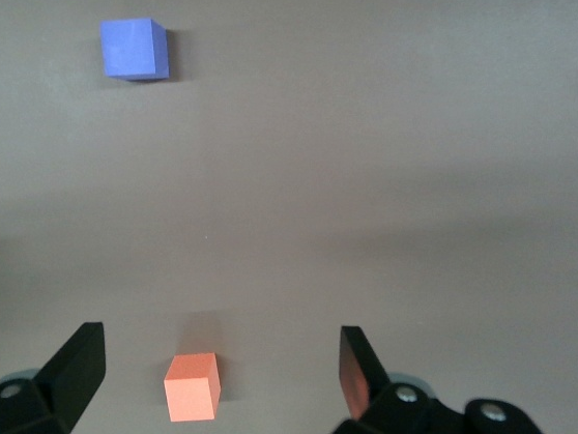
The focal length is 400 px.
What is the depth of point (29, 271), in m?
0.571
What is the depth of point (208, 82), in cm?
50.9
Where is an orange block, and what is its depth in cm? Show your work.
Pixel: (193, 389)
Endpoints: (165, 389), (220, 385)
Apparent size = √((220 - 165)² + (389 - 385)²) = 55 px
True size ≈ 7.8 cm
Distance from the camera = focal length · true size / apparent size = 400 · 7.8 / 55 = 56.7 cm
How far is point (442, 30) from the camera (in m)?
0.483
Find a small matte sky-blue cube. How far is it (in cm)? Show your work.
Pixel: (136, 40)
Endpoints: (102, 51), (166, 47)
Apparent size = √((166 - 102)² + (51 - 47)²) = 64 px
True size ≈ 7.4 cm
Distance from the camera = focal length · true size / apparent size = 400 · 7.4 / 64 = 46.2 cm
